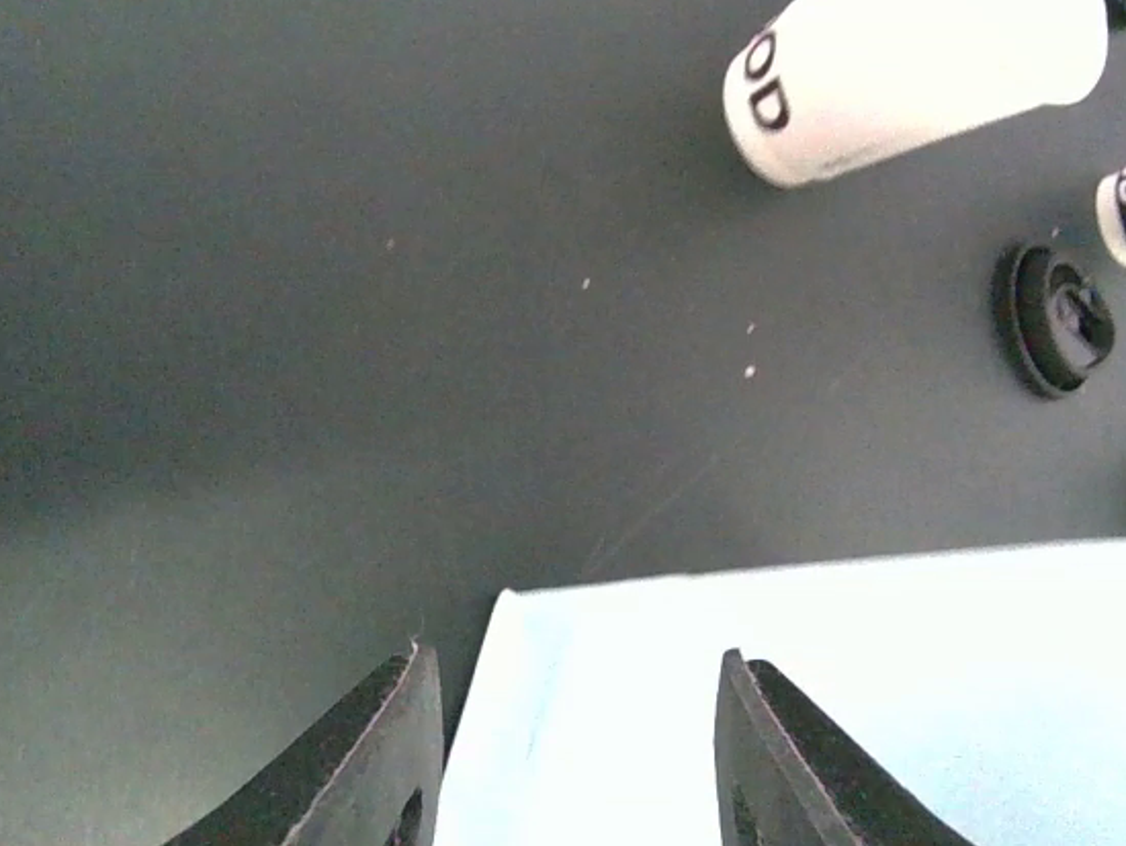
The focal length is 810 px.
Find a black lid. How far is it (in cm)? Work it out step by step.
Location: (1057, 324)
Edges: (1019, 250), (1084, 380)
Apparent size = √((1084 - 1019)² + (380 - 250)²) = 145 px
Actual size ≈ 7.8 cm
Distance from the camera = focal length × actual size / apparent size = 810 × 7.8 / 145 = 43.6 cm
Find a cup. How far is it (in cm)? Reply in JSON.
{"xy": [938, 31], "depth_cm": 24.3}
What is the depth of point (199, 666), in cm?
19.3
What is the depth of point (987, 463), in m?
0.40
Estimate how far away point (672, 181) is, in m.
0.30
